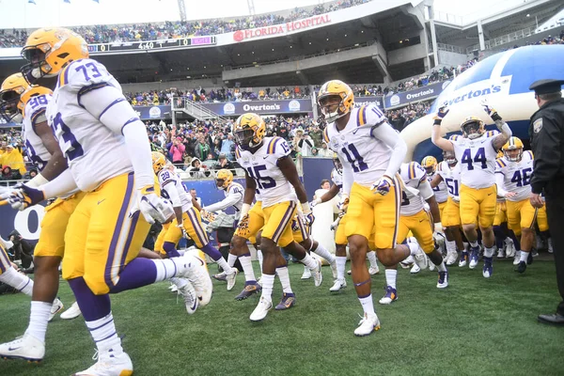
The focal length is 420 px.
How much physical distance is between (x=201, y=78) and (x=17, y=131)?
18.1 m

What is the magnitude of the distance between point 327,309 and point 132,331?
2.09 m

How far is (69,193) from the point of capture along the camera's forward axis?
10.7 feet

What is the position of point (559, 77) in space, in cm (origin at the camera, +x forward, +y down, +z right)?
(968, -252, 633)

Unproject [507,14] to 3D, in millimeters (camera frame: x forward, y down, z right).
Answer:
(37906, -15477, 20091)

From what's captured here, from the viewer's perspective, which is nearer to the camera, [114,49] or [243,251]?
[243,251]

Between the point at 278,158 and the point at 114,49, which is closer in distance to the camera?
the point at 278,158

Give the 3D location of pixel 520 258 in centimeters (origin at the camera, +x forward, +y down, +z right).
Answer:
(696, 115, 391)

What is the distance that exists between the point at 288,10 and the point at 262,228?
43799 mm

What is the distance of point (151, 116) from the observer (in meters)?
29.8

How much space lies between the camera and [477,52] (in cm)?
3559

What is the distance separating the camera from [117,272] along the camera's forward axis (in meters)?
2.77

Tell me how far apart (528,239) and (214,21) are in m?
42.2

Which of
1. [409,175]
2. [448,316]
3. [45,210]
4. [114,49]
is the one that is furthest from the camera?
[114,49]

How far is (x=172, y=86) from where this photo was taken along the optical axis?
40.7m

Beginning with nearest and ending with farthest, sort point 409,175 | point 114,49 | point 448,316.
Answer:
1. point 448,316
2. point 409,175
3. point 114,49

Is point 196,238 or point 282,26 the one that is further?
point 282,26

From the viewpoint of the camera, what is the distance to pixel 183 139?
19750mm

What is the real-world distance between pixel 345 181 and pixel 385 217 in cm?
80

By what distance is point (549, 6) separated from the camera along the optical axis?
37281 mm

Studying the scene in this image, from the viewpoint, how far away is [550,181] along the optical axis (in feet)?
12.5

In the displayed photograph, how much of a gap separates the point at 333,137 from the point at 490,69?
8.38 meters

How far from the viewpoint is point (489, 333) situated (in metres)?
3.57
